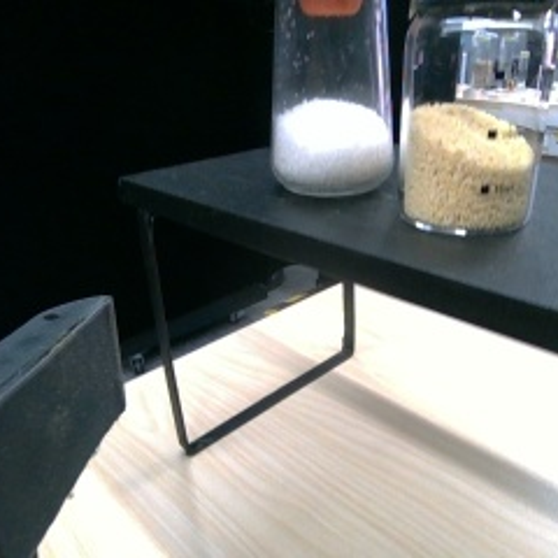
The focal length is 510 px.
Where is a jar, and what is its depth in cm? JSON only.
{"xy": [331, 110], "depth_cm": 24.6}
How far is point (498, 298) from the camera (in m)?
0.163
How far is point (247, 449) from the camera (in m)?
0.404
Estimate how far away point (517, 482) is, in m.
0.366
